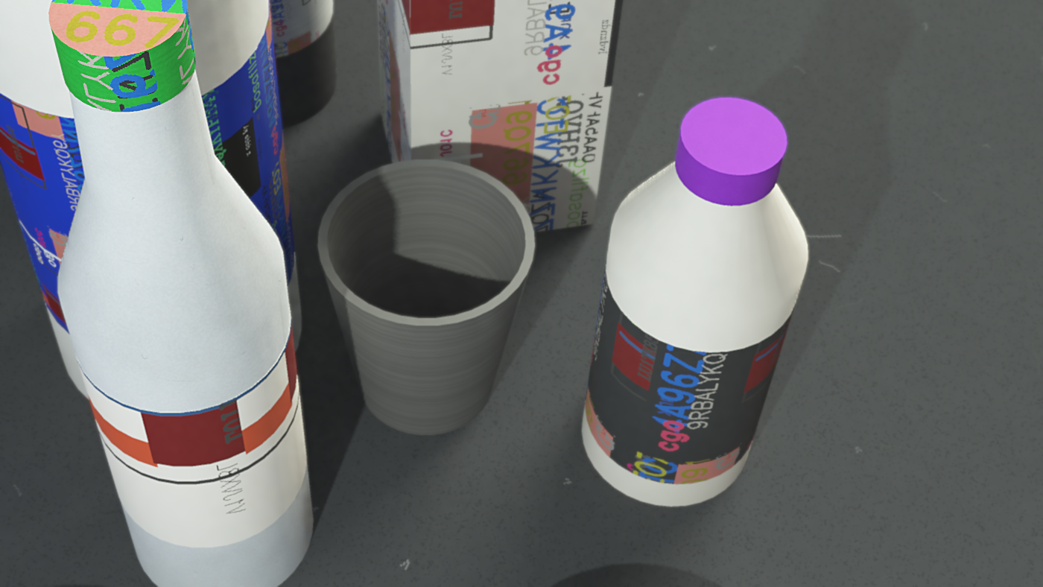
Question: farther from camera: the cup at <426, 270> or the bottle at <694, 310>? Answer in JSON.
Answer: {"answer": "cup"}

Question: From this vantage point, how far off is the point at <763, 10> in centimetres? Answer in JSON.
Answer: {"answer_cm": 69.7}

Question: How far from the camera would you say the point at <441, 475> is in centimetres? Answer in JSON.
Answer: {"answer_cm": 54.0}

